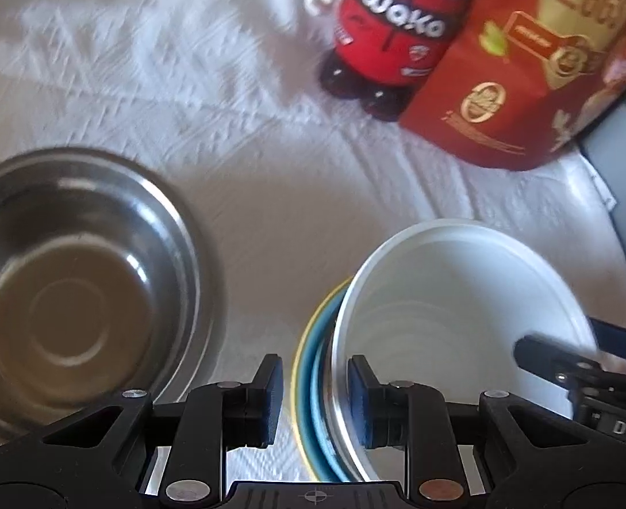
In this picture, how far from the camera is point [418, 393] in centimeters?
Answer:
Estimated at 9.4 centimetres.
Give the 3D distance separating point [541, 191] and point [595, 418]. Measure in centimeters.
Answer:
They're about 33.0 centimetres apart.
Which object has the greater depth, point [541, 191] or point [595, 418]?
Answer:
Point [541, 191] sits farther back.
